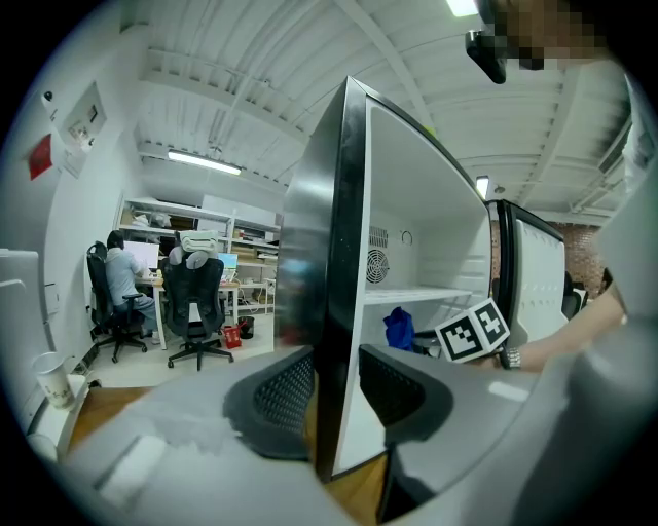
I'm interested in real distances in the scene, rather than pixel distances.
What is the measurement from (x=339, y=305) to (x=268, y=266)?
10.846ft

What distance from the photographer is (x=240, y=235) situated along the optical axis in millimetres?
2765

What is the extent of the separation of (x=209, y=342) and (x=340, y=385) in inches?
83.21

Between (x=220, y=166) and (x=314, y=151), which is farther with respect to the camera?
(x=220, y=166)

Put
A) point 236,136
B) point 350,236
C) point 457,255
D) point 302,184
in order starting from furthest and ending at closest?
point 236,136
point 457,255
point 302,184
point 350,236

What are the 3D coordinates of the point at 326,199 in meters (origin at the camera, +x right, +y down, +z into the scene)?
(-0.006, -0.049, 0.106)

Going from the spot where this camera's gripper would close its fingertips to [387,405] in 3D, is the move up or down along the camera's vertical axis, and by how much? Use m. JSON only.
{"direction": "down", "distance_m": 0.024}

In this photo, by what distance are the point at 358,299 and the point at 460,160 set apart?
310.8cm

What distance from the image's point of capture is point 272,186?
3.18 m

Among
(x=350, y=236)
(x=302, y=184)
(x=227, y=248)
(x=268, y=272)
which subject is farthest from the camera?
(x=268, y=272)

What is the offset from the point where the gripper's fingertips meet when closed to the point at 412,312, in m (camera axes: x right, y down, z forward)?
(0.231, 0.087, 0.332)

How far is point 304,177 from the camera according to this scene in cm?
14.8

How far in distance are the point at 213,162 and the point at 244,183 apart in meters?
1.15

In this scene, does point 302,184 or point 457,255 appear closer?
point 302,184

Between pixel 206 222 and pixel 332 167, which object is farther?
pixel 206 222

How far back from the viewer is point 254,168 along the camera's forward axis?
2.68 metres

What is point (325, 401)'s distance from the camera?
97 mm

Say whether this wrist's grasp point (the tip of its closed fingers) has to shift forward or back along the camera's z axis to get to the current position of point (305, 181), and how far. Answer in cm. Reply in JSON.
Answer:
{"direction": "forward", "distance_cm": 3.3}

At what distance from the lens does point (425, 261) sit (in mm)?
422

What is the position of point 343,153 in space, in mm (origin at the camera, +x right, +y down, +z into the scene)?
(7, -88, 104)

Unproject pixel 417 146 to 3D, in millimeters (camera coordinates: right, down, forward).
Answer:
(104, -152, 152)

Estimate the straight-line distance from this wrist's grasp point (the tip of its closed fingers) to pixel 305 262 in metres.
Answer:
0.07

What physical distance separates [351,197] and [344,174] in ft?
0.06

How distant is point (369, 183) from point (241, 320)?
2523 millimetres

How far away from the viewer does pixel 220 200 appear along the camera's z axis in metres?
3.08

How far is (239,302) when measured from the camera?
2.89 meters

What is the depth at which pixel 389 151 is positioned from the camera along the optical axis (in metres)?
0.17
